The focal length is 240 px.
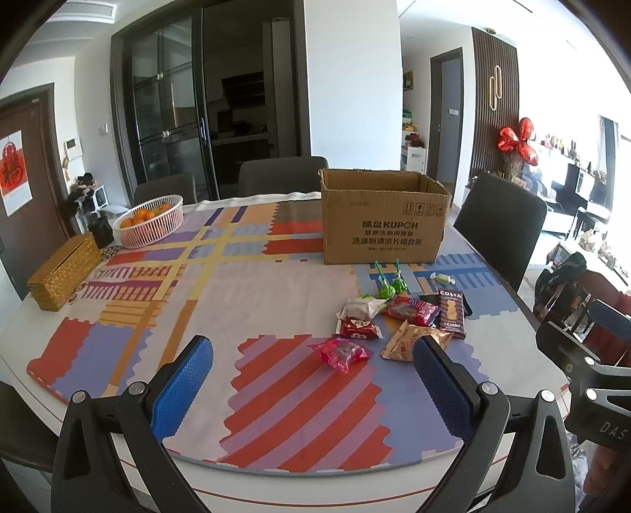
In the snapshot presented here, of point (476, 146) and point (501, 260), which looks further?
point (476, 146)

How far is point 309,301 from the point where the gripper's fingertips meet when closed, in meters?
0.257

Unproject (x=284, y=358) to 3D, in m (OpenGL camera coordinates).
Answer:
(-0.037, -0.117, -0.300)

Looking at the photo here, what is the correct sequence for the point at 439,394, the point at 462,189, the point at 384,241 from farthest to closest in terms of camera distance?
the point at 462,189 → the point at 384,241 → the point at 439,394

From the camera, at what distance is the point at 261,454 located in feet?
0.636

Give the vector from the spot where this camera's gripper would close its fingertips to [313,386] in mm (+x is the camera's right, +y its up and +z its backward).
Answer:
(1, -106, -134)

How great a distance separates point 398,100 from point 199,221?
1.391 meters

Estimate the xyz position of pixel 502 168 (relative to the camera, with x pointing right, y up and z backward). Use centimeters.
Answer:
(220.0, 115.7, -199.0)

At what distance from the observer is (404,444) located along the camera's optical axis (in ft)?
0.633

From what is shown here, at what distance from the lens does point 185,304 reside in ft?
1.262

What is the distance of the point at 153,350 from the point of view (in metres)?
0.301

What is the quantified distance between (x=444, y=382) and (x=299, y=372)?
235 mm

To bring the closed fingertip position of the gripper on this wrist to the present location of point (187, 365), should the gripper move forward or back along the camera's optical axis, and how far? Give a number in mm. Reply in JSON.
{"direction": "back", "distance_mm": 49}

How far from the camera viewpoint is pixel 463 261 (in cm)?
45.5

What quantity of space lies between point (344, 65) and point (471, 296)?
147.1 cm

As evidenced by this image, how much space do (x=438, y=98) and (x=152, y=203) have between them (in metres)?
3.796

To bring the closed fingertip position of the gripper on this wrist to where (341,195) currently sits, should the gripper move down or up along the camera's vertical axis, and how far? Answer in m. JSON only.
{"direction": "up", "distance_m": 0.153}

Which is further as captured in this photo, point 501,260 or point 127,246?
point 501,260

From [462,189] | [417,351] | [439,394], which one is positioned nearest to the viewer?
[439,394]

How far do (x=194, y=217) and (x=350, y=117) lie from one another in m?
1.148

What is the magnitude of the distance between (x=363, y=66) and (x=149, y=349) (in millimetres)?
1671

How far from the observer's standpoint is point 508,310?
0.328 m

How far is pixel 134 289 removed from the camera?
421 mm

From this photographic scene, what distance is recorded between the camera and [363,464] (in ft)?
0.594

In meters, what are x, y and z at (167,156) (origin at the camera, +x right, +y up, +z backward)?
(-1.140, 0.887, -1.515)

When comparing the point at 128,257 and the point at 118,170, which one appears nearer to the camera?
the point at 128,257

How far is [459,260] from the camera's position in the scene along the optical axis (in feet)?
1.505
